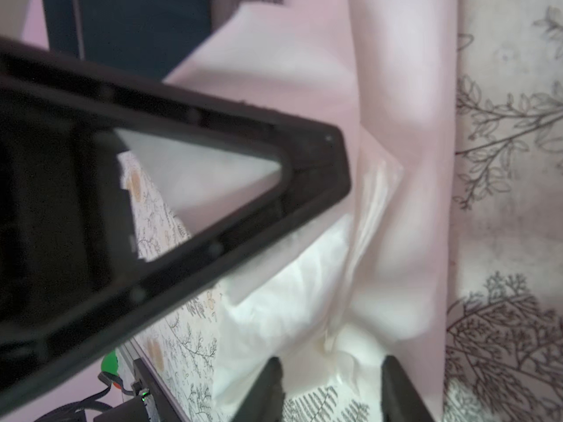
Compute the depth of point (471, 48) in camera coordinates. Roughly 0.073 m
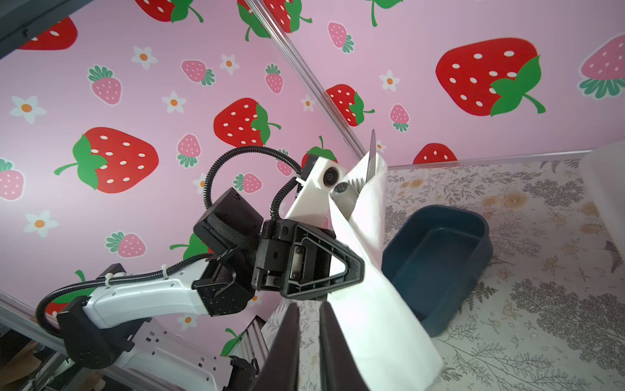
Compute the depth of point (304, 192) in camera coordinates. Roughly 0.236 m
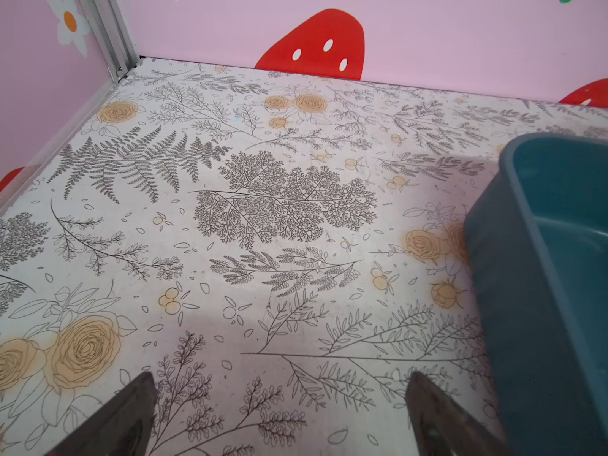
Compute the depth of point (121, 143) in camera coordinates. Roughly 0.243 m
